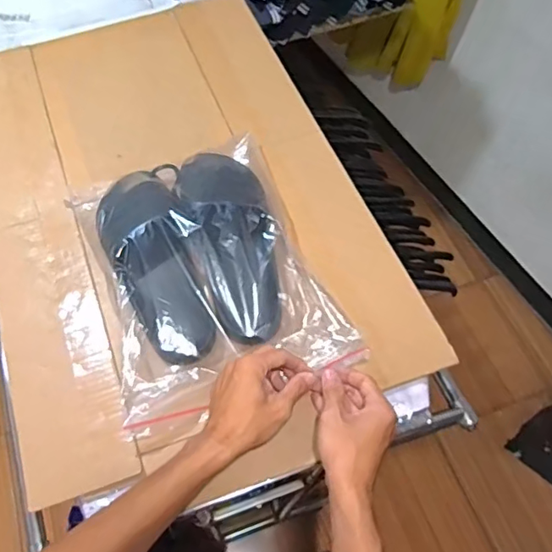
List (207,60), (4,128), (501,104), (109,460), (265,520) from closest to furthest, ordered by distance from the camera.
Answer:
(109,460) → (4,128) → (207,60) → (265,520) → (501,104)

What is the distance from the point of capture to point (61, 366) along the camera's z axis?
2.015 feet

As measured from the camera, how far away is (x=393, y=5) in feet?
3.836

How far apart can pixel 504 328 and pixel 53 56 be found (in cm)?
148.9

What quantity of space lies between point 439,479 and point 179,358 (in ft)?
3.798

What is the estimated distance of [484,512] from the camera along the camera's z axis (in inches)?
58.58

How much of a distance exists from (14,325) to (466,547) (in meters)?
1.307

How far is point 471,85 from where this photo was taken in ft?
5.831

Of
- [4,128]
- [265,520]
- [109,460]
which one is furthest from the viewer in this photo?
[265,520]

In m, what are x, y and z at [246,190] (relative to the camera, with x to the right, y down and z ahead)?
(-0.038, -0.106, 0.672)

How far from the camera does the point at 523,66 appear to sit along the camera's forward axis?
5.428ft

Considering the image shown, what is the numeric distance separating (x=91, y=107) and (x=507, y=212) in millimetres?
1397

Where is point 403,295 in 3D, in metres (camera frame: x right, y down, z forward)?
(0.153, 0.025, 0.681)

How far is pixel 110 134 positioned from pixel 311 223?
0.334 m

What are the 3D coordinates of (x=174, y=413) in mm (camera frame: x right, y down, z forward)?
(-113, 153, 581)

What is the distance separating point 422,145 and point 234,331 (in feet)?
4.946

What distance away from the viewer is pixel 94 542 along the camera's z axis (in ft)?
1.453

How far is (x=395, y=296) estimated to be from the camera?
2.240ft

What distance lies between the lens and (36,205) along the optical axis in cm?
72.1

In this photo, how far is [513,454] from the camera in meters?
1.553

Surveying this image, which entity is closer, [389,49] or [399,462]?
[399,462]

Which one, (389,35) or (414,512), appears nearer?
(414,512)

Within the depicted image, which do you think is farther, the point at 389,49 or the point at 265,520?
the point at 389,49
